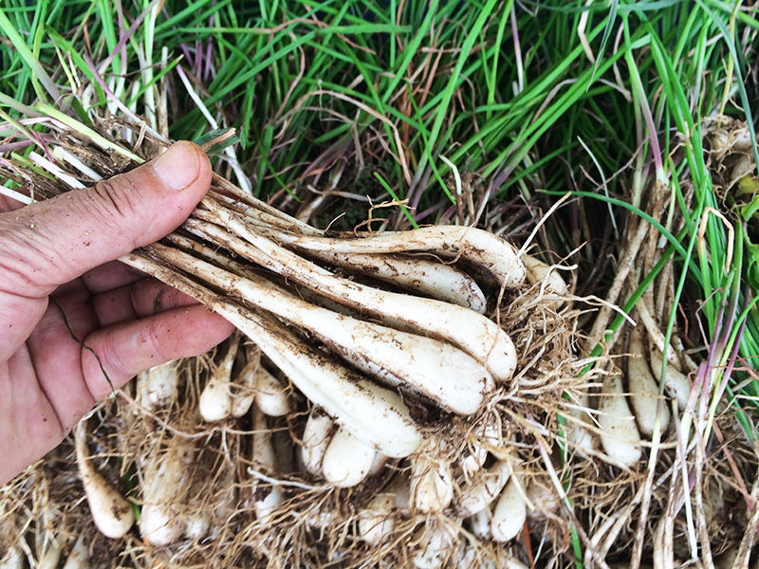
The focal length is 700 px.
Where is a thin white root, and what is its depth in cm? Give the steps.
Location: (101, 493)
Edges: (74, 427), (121, 536)
Apparent size = √((121 − 74)² + (536 − 427)²) = 119 px
True size ≈ 4.9 cm
Depth = focal length × true size ÷ apparent size = 700 × 4.9 ÷ 119 = 28.8 cm
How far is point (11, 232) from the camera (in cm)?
22.6
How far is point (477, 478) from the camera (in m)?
0.28
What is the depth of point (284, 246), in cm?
25.2
